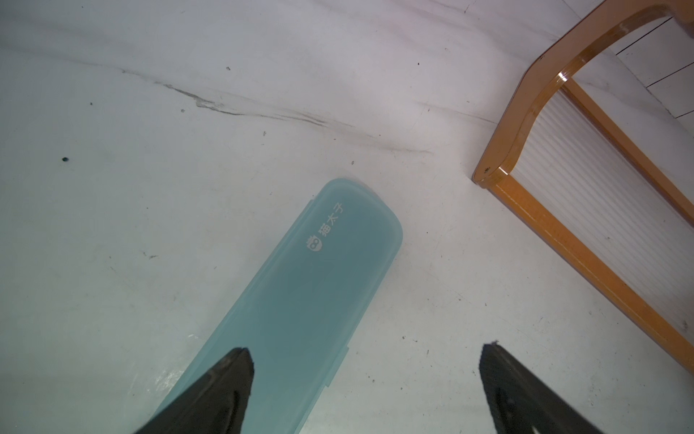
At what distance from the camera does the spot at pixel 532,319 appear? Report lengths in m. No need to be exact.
0.23 m.
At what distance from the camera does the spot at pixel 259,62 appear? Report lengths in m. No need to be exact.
0.19 m.
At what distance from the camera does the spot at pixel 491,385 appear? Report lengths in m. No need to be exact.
0.08 m.
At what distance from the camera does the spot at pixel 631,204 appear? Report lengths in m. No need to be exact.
0.29 m.
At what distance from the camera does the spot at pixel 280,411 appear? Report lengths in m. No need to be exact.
0.14 m.
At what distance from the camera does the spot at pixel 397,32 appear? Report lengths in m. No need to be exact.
0.24 m.
